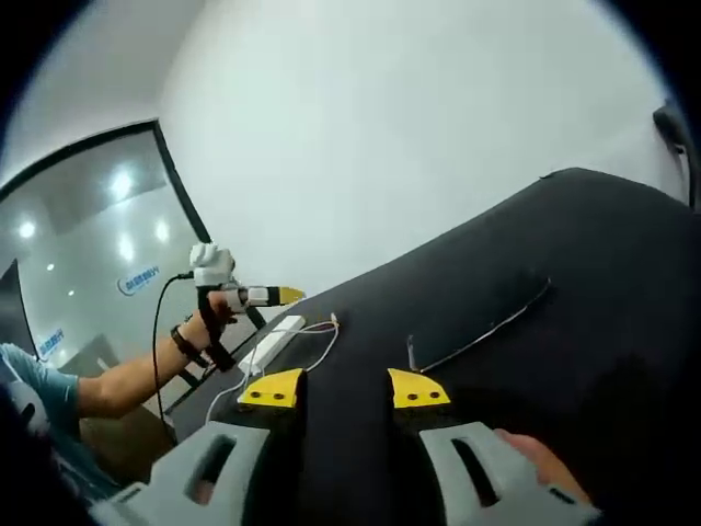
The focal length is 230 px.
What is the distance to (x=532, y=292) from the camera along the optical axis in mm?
174

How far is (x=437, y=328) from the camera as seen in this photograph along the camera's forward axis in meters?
0.24

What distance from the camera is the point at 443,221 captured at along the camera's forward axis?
56.8 cm

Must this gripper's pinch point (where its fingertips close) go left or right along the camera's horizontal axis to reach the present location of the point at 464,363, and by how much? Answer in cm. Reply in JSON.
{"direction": "right", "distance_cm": 8.8}

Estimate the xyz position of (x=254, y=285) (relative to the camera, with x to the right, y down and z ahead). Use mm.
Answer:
(-455, 111, 1043)

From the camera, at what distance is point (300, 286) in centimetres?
89.9

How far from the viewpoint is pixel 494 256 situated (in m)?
0.29

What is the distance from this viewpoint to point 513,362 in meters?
0.13

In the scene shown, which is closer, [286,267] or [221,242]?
[286,267]

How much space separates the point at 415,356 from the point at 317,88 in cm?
71.3

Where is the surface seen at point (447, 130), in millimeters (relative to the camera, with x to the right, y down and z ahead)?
(241, -323, 463)

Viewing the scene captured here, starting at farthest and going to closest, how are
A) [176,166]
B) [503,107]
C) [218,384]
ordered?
[176,166] > [218,384] > [503,107]

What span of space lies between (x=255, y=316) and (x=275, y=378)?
1.16 metres

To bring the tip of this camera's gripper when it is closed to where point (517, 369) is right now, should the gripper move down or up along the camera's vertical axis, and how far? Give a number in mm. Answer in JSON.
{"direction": "down", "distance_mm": 23}

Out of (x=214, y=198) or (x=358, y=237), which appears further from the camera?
(x=214, y=198)

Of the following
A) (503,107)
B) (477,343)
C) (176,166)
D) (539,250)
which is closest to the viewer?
(477,343)

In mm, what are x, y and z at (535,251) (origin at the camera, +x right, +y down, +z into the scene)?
(236, -14, 223)

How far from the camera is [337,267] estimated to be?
781 mm

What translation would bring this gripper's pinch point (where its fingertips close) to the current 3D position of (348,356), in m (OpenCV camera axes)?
(-0.012, 0.078, 0.181)

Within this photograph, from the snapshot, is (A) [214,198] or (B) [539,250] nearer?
(B) [539,250]

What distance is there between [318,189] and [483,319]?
60.9 centimetres

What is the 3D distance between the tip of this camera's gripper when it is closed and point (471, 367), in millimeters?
100

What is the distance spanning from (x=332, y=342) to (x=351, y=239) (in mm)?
392

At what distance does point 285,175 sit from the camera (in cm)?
71.5

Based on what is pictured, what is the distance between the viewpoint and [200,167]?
0.89m

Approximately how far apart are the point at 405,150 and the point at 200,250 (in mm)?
514
